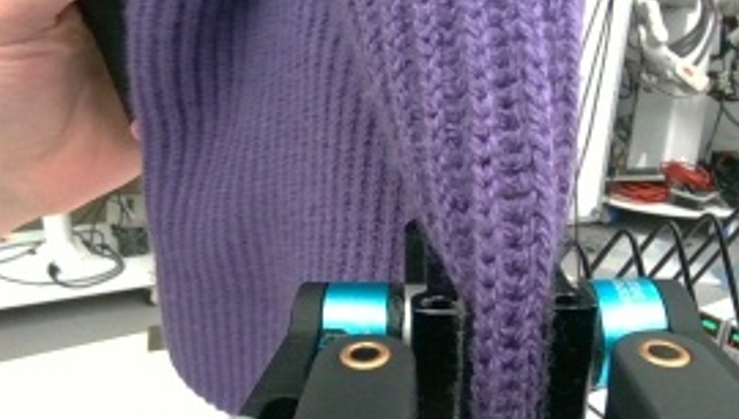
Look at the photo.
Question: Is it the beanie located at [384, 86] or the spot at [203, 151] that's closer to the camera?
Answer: The beanie located at [384, 86] is in front.

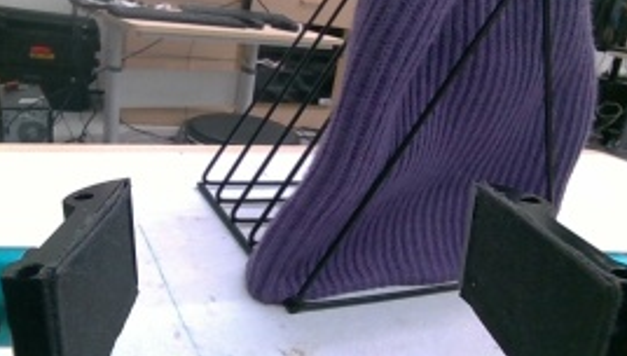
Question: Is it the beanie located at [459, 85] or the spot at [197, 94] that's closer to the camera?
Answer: The beanie located at [459, 85] is in front.

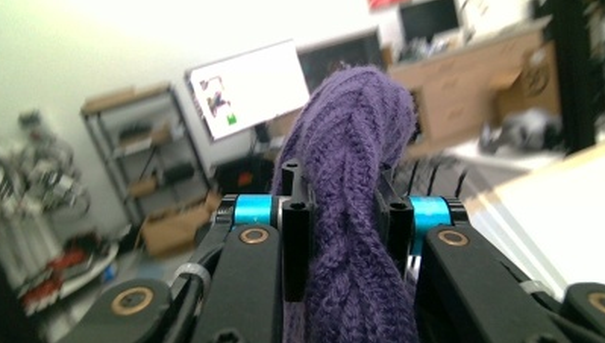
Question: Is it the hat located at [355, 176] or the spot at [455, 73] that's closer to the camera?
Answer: The hat located at [355, 176] is in front.

